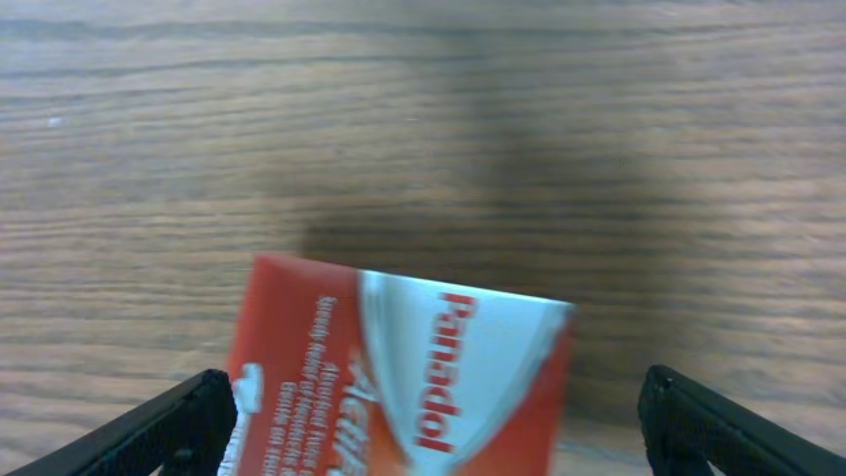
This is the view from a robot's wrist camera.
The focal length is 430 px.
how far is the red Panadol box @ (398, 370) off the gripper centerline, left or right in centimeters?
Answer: 0.6 cm to the left
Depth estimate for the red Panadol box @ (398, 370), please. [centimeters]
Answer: 10.7 cm
